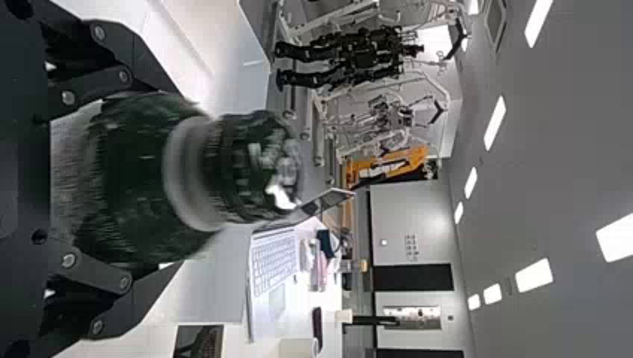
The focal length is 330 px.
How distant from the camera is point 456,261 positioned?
7.348 m

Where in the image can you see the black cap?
[238,167]
